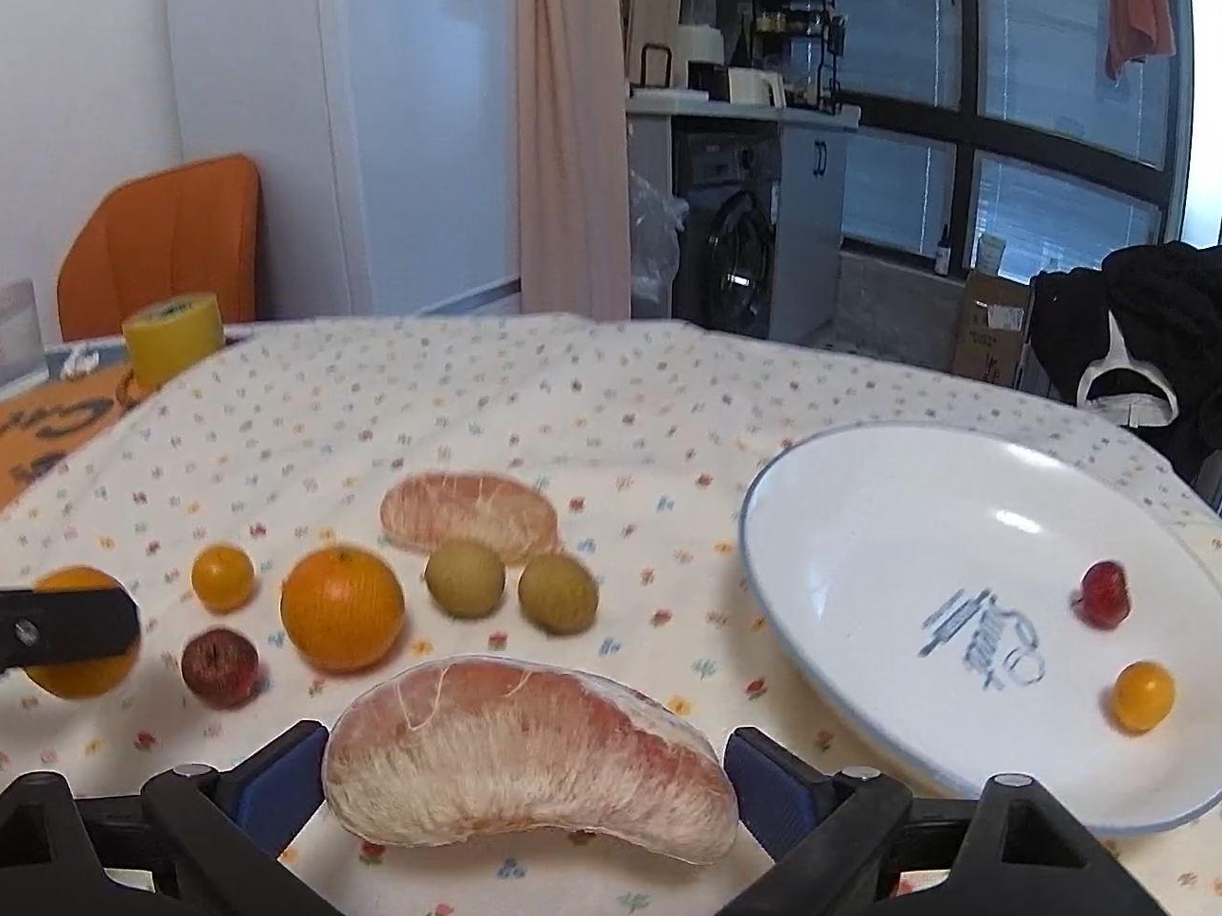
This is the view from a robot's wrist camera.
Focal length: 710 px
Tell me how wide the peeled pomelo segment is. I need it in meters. Roughly 0.032 m.
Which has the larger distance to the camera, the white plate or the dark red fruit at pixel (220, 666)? The white plate is farther.
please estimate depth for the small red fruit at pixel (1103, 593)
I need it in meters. Somewhere near 0.204 m.
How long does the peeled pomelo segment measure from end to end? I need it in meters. I'd say 0.075 m.
